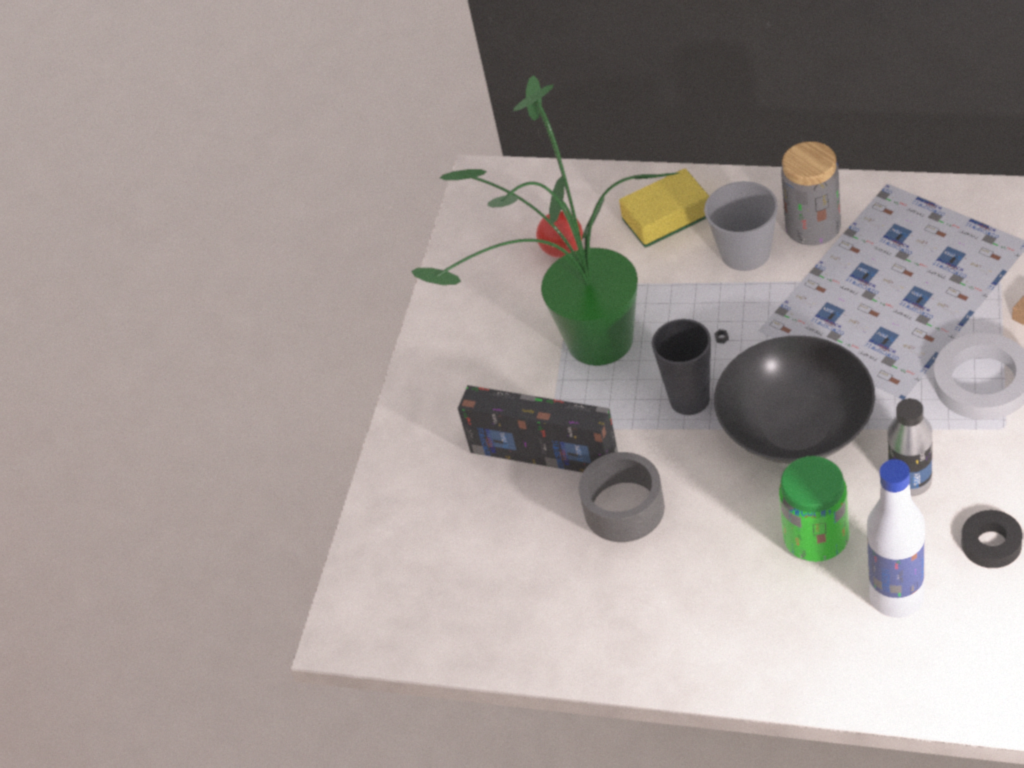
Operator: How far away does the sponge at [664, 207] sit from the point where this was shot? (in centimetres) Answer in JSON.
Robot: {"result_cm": 256}
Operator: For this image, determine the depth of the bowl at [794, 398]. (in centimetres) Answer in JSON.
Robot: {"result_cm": 237}
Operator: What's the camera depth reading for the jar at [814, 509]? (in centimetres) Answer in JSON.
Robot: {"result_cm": 215}
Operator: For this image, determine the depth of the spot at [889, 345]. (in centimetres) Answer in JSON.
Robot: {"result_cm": 241}
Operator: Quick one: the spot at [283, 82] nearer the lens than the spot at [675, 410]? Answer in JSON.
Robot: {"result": false}
